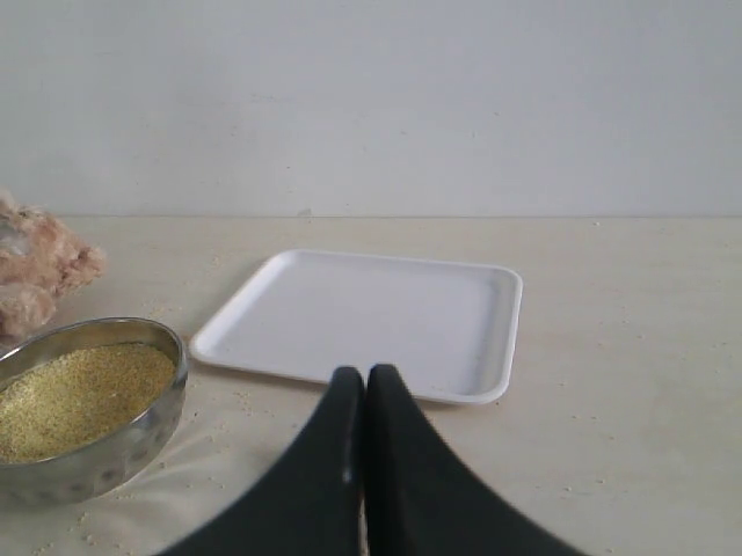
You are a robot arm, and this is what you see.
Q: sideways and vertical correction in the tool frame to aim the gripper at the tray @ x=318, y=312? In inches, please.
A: 1.6 in to the left, then 6.3 in down
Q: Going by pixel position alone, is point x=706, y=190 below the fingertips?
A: no
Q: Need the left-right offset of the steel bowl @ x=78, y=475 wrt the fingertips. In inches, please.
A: 6.1 in to the left
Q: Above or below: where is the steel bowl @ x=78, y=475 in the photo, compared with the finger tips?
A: below
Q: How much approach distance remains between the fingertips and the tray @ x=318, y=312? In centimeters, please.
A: 37.2 cm
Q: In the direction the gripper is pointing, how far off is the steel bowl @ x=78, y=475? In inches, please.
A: 6.0 in
